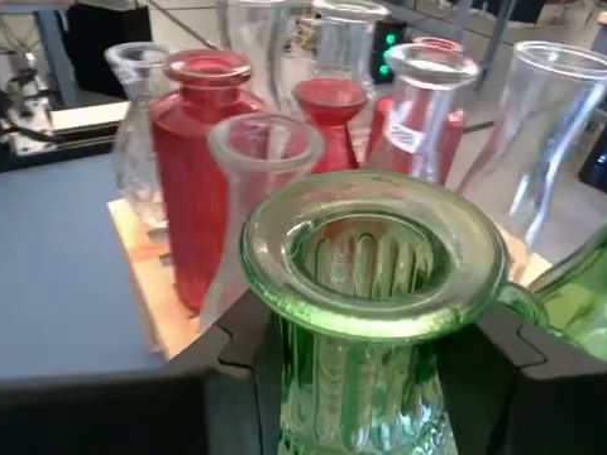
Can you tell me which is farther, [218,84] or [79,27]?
[79,27]

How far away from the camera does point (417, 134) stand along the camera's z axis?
0.533 feet

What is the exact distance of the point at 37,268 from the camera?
0.466 meters

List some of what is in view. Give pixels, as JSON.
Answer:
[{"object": "green ribbed vase", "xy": [373, 303]}]

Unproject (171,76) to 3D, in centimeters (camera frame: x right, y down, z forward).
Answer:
(-5.0, -5.7, 15.6)

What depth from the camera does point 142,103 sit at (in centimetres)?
23.5

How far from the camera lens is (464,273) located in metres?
0.078

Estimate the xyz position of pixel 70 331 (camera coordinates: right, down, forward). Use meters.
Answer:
(-0.229, 0.103, 0.408)

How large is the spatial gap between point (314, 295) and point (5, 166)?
69.6cm

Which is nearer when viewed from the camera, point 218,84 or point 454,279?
point 454,279

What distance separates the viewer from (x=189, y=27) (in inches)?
163.89

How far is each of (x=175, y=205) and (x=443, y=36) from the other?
11.344 feet

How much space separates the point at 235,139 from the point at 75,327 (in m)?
0.368

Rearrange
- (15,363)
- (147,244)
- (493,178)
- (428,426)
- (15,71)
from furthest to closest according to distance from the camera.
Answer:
(15,71) > (15,363) > (147,244) > (493,178) > (428,426)

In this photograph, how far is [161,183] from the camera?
18.7cm

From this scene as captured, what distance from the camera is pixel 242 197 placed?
5.22 inches

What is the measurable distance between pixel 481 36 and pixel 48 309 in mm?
4077

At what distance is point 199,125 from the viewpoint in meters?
0.161
